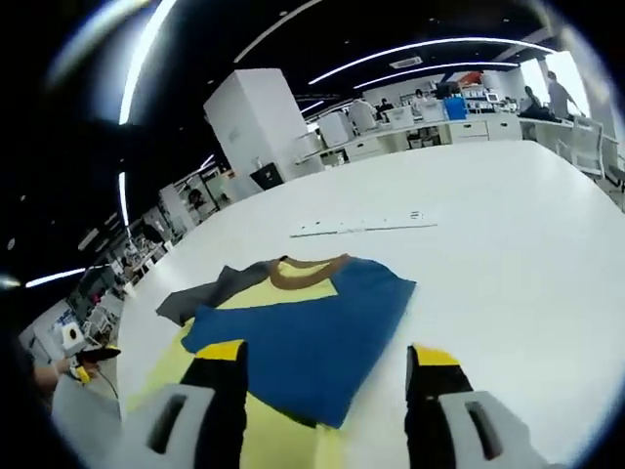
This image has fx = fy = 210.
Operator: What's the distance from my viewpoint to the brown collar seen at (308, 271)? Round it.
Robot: The brown collar seen at (308, 271) sits about 29 cm away.
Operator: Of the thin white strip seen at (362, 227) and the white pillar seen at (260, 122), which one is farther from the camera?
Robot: Looks like the white pillar.
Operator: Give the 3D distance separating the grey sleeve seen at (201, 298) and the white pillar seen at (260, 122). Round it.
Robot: Best guess: 270 cm.
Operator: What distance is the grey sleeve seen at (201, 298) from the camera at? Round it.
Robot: Estimated at 38 cm.
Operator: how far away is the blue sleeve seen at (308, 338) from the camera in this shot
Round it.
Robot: 19 cm or so.
